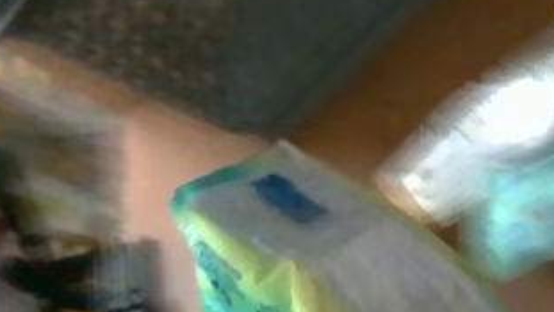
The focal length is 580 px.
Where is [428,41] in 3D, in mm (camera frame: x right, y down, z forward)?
(146, -110, 551)

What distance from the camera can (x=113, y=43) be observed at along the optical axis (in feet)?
1.75

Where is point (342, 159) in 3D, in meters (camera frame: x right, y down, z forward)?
(0.066, 0.004, 0.563)

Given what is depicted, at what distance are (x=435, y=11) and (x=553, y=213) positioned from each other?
300 mm

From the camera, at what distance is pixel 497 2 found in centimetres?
50.5

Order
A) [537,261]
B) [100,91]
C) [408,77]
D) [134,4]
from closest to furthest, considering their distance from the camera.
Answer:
[537,261] < [134,4] < [408,77] < [100,91]

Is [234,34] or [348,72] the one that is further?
[348,72]

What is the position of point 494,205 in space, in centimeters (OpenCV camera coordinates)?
(13.9, 3.1, 35.4)

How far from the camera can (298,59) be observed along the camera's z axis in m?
0.59

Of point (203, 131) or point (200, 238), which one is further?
point (203, 131)

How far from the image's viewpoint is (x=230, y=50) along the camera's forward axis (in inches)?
22.07

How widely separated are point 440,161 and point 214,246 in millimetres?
341

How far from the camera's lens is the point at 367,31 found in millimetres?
586

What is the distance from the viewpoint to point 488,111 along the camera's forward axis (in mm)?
395

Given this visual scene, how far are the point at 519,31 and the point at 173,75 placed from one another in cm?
31.2

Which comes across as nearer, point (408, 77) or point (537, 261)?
point (537, 261)

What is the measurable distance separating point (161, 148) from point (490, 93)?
1.907 feet

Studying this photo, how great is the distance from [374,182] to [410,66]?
0.404 ft

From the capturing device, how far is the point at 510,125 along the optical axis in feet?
1.27

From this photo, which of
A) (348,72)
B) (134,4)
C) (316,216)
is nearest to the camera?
(316,216)

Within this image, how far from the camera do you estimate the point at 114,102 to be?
42.61 inches

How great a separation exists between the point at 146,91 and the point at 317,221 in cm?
50.9

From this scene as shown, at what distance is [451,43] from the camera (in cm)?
52.4
